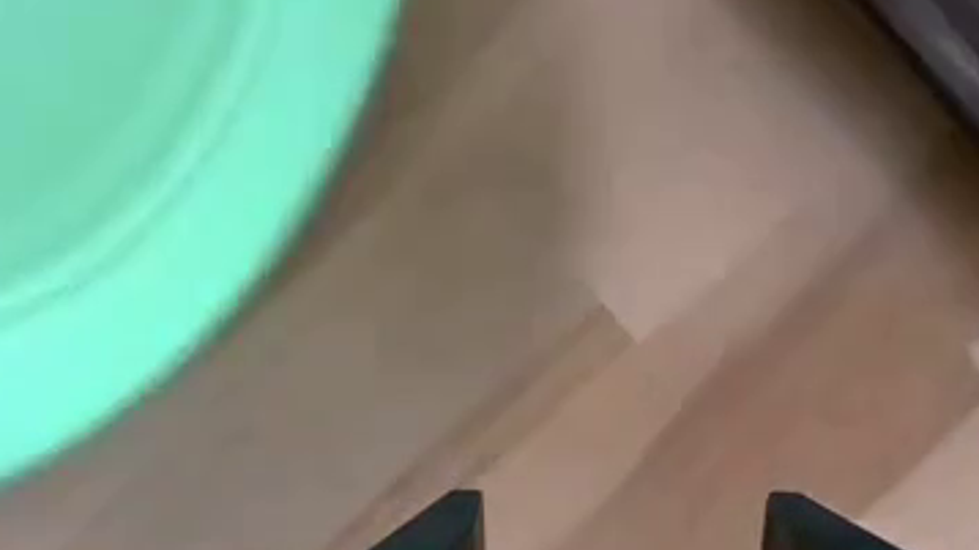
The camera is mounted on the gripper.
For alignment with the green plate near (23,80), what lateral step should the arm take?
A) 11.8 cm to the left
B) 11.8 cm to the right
A)

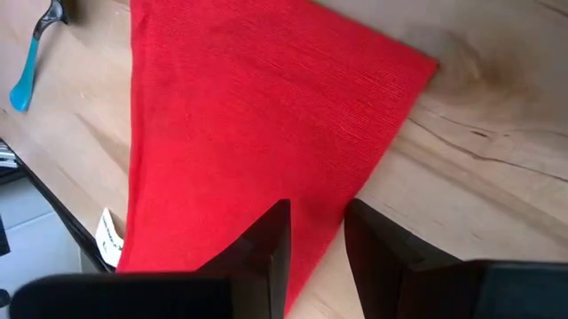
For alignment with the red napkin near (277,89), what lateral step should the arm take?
1.5 cm to the left.

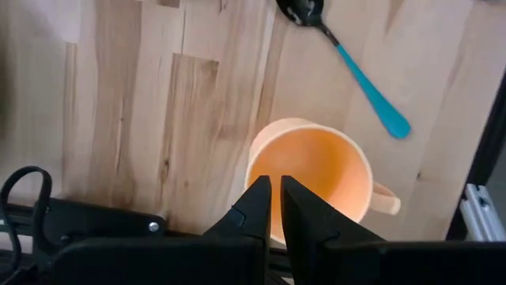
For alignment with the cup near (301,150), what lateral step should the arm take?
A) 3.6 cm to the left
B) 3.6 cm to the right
B)

